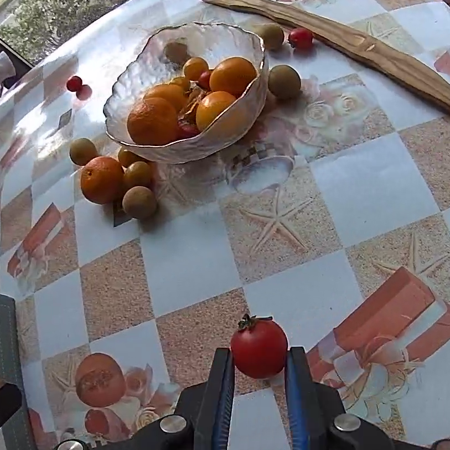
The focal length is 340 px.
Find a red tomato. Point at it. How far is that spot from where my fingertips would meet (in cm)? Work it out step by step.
Where the fingertips would meet: pixel (260, 367), depth ≈ 12.9 cm
Red tomato: pixel (258, 344), depth ≈ 12.3 cm
Forward = object depth - fingertip depth = 12.3 - 12.9 = -0.6 cm
Right of the fingertips ≈ -0.1 cm
Down from the fingertips ≈ -1.1 cm
Total distance = √(forward² + right² + down²) = √((-0.6)² + (-0.1)² + (-1.1)²) = 1.3 cm
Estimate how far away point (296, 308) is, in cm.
19.9
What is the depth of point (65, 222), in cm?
27.3
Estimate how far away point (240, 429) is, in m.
0.192
